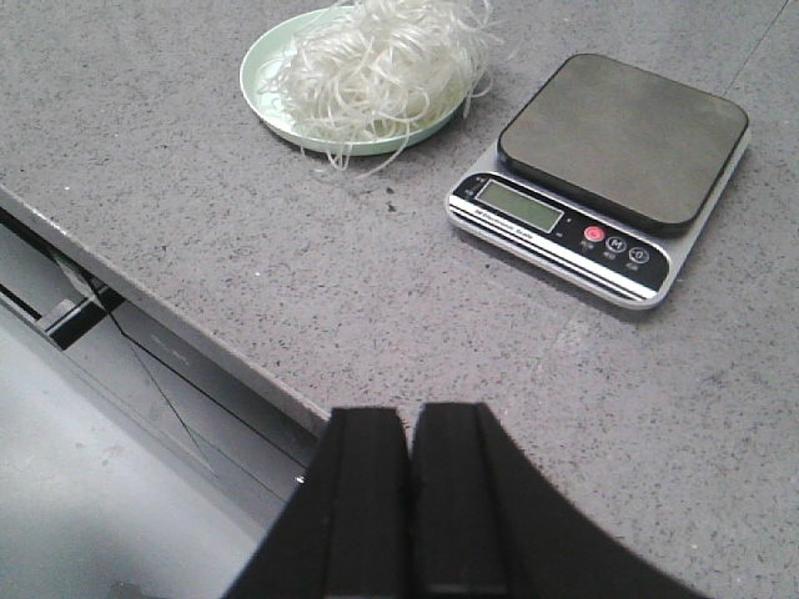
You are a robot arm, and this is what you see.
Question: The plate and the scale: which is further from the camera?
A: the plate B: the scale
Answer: A: the plate

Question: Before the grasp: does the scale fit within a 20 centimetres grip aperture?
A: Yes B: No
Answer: A: Yes

